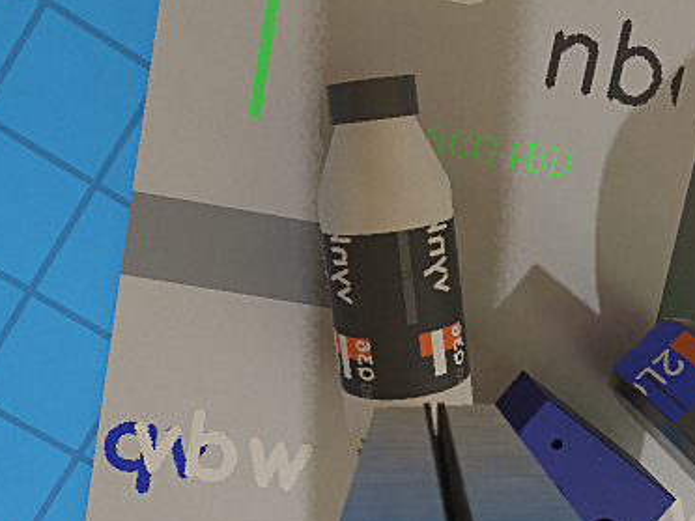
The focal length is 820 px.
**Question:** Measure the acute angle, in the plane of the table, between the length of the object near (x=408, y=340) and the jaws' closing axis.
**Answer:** 84°

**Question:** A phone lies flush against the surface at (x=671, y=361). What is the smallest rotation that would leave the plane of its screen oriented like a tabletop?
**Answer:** 75°

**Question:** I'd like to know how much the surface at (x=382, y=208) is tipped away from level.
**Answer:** 8°

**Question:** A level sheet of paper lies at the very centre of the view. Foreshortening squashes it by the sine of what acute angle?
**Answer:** 79°

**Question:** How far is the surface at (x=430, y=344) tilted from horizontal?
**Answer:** 20°

